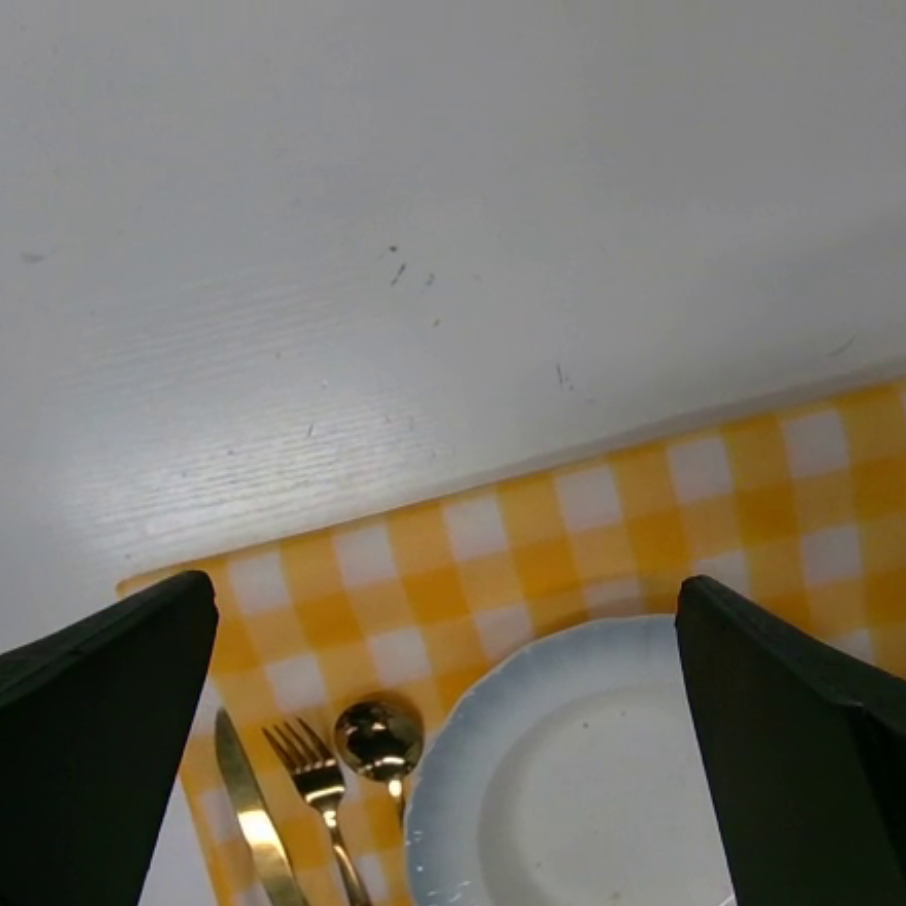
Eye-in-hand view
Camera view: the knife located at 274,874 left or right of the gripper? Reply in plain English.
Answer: The knife located at 274,874 lies to the gripper's left.
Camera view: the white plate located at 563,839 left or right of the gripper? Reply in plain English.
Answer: The white plate located at 563,839 lies to the gripper's right.
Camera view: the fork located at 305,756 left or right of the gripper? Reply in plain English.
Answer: The fork located at 305,756 lies to the gripper's left.
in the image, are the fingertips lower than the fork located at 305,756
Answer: No.
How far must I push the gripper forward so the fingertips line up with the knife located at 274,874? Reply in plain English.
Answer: Projected onto the approach axis, the distance from the fingertips to the knife located at 274,874 comes to 2.5 centimeters.
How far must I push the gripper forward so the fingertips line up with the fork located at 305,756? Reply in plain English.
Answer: Looking down the gripper's axis, the fingertips are behind the fork located at 305,756 by 6.6 centimeters.
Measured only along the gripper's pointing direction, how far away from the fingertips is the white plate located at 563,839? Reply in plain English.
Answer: The axial distance from the jaws to the white plate located at 563,839 is 3.5 centimeters.
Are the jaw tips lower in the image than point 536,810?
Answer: No.
